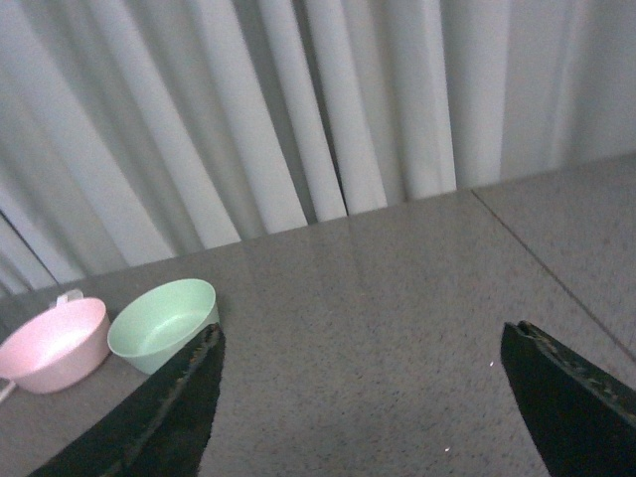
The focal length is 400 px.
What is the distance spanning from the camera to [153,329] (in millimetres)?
471

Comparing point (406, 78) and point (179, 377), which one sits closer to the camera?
point (179, 377)

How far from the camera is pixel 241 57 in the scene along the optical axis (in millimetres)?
488

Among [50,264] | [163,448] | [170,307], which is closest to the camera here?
[163,448]

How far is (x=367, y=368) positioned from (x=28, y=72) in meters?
0.539

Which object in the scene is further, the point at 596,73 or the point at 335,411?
the point at 596,73

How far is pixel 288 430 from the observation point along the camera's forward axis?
324 millimetres

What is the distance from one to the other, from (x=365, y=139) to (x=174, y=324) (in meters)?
0.355

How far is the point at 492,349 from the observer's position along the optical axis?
1.135 ft

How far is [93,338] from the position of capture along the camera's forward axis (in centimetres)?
42.9

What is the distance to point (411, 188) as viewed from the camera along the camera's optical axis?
0.618 metres

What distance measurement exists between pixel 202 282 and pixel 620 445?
44.1cm

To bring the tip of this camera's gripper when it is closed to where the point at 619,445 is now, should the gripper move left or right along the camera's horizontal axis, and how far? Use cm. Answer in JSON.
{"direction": "right", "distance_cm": 4.2}

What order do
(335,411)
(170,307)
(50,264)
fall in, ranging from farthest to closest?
(50,264)
(170,307)
(335,411)

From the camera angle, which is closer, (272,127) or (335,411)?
(335,411)

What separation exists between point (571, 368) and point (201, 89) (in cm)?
55.1

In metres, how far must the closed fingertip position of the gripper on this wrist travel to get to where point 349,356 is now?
0.290

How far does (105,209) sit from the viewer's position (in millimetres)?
593

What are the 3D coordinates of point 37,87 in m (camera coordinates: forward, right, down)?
(0.500, -0.359, -0.199)

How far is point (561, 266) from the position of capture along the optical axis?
0.413m

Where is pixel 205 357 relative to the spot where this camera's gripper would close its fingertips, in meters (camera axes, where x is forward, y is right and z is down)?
(-0.017, -0.032, 0.002)

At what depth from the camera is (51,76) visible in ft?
1.616

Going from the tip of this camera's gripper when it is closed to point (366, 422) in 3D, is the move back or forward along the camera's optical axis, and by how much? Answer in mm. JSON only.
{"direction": "forward", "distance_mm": 214}

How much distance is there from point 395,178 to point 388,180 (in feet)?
0.040

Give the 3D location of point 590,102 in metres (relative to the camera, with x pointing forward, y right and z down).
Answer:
(0.571, 0.397, -0.205)

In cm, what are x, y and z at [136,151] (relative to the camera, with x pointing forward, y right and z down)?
(57.8, -26.7, -13.5)

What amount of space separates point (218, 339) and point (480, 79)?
553 mm
